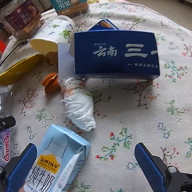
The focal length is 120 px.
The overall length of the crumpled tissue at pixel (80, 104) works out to 7 centimeters.
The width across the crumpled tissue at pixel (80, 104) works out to 4 centimeters.
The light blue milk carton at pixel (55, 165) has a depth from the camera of 14 centimeters.
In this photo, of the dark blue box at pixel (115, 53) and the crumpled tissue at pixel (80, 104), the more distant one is the crumpled tissue.
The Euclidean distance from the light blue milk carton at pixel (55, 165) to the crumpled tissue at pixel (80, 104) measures 8 centimeters.
